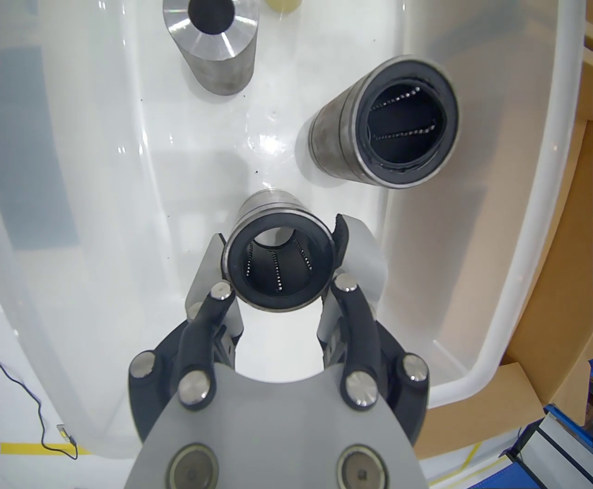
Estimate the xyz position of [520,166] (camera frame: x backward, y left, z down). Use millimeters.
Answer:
(-82, -93, -28)

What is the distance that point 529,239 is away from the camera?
0.084m

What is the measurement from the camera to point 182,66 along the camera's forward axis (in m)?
0.128

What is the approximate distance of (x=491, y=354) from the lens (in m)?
0.103

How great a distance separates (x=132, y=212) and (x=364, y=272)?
5.99 inches

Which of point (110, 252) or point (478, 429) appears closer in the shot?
point (110, 252)

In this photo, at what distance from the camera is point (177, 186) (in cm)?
15.0

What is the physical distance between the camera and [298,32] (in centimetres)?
13.1

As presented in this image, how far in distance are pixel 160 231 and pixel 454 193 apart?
0.187 m

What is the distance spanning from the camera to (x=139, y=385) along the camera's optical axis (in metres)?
0.063

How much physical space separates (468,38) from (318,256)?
12.8 cm

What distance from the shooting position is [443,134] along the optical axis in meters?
0.090

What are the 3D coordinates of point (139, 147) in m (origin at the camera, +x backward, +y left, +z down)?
(-0.139, 0.096, -0.056)

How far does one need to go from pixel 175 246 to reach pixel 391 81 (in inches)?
6.39

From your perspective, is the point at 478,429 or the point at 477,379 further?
the point at 478,429

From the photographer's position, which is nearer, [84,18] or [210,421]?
[210,421]

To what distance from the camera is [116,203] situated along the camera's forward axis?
0.144 metres

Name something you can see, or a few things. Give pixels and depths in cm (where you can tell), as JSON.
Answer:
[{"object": "small linear bearing", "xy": [258, 211]}, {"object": "plain steel sleeve", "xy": [217, 42], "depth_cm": 8.7}, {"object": "larger linear bearing", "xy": [386, 135]}, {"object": "clear plastic tray", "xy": [533, 241]}]
